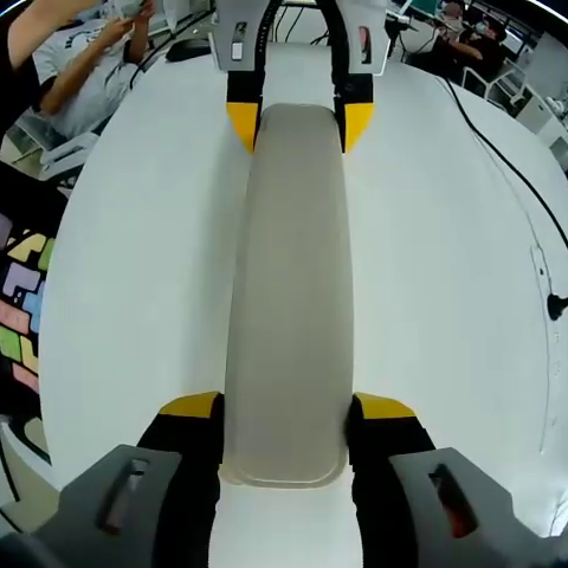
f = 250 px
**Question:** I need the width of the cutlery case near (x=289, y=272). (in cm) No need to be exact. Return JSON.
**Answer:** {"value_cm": 5}

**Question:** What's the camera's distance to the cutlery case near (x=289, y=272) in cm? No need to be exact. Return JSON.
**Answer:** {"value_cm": 11}

